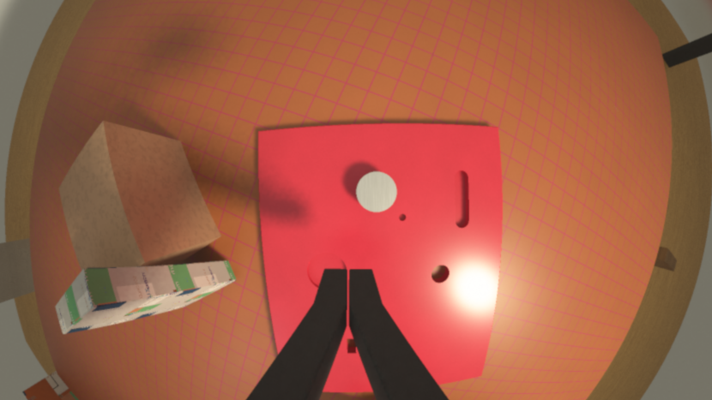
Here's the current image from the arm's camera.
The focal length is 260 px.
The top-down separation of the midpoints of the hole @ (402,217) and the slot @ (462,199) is 4.1 cm.
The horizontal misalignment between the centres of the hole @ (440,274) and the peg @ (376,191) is 6.8 cm.
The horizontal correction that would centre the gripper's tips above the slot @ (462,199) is 7.7 cm.
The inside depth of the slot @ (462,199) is 0.6 cm.
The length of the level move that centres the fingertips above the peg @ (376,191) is 4.0 cm.
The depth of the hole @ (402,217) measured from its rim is 0.3 cm.
